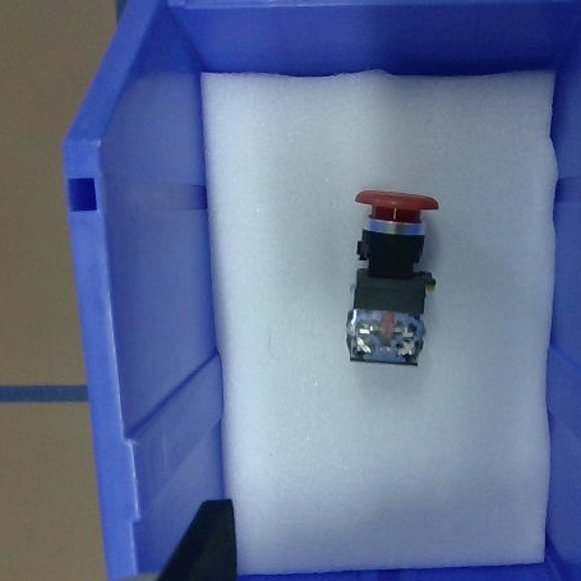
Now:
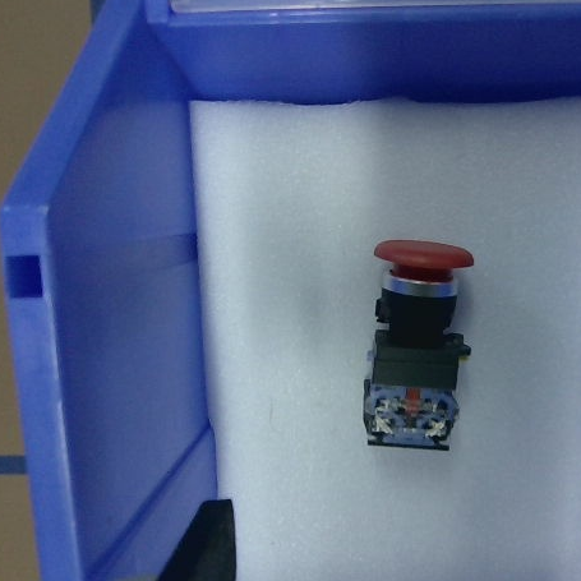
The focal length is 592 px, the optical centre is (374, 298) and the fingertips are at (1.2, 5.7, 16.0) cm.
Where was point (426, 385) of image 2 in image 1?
[398, 309]
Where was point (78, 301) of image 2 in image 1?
[121, 223]
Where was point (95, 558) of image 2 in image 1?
[133, 422]
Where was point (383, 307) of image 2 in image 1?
[363, 245]
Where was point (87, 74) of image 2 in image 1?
[124, 47]
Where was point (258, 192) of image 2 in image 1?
[258, 150]
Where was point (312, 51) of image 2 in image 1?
[304, 30]
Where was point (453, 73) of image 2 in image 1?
[422, 50]
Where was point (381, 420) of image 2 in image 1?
[361, 341]
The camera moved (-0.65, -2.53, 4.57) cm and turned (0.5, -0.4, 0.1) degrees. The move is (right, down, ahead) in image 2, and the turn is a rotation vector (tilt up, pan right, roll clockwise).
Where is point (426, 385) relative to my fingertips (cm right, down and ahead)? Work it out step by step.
Same point in image 1: (398, 309)
Lens distortion: small
Corrected for the turn = (398, 309) rotated by (-0.5, 0.4, -0.1) degrees = (402, 314)
Disparity in y = 314 - 385 = -71 px
Pixels from centre = 314 - 298 = 16 px
Depth = (focal length · move down - pixels from centre · move ahead) / disparity = (592 · (-2.53) - 16 · 4.57) / (-71) = (-1497.76 - 73.12) / (-71) = -1570.88 / (-71) = 22.1 cm
Right of the camera = (x - centre x) · depth / focal length = (426 - 374) · 22.1 / 592 = 1.9 cm
Down from the camera = (y - centre y) · depth / focal length = (385 - 298) · 22.1 / 592 = 3.2 cm
Offset = (right, down, depth) - fingertips = (1.9, 3.2, 22.1) - (1.2, 5.7, 16.0) = (0.7, -2.5, 6.1) cm
Would the fingertips close on that exact spot? no
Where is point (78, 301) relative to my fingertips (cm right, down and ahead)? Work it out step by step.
Same point in image 1: (121, 223)
Lens distortion: small
Corrected for the turn = (121, 223) rotated by (-0.5, 0.4, -0.1) degrees = (126, 229)
Disparity in y = 229 - 301 = -72 px
Pixels from centre = 229 - 298 = -69 px
Depth = (focal length · move down - pixels from centre · move ahead) / disparity = (592 · (-2.53) - (-69) · 4.57) / (-72) = (-1497.76 - (-315.33)) / (-72) = -1182.43 / (-72) = 16.4 cm
Right of the camera = (x - centre x) · depth / focal length = (78 - 374) · 16.4 / 592 = -8.2 cm
Down from the camera = (y - centre y) · depth / focal length = (301 - 298) · 16.4 / 592 = 0.1 cm
Offset = (right, down, depth) - fingertips = (-8.2, 0.1, 16.4) - (1.2, 5.7, 16.0) = (-9.4, -5.6, 0.4) cm
Would the fingertips close on that exact spot? no
